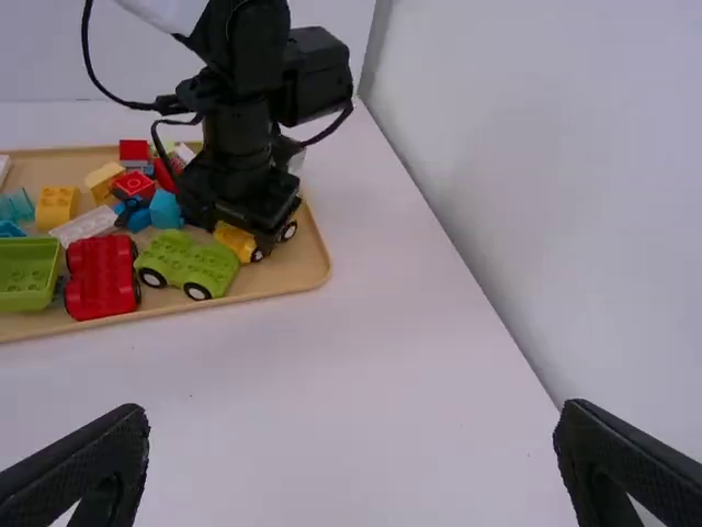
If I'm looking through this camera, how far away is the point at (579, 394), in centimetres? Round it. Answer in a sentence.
The point at (579, 394) lies at roughly 45 cm from the camera.
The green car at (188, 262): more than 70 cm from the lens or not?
no
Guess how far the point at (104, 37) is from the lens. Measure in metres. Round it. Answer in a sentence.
Looking through the camera, the point at (104, 37) is about 0.57 m away.
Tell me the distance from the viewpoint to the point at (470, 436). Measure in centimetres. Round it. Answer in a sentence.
Relative to the camera, the point at (470, 436) sits at a depth of 41 cm.
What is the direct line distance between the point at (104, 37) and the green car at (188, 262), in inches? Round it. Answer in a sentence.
A string stretched from the point at (104, 37) to the green car at (188, 262) would measure 14 in.
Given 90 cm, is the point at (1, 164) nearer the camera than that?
yes
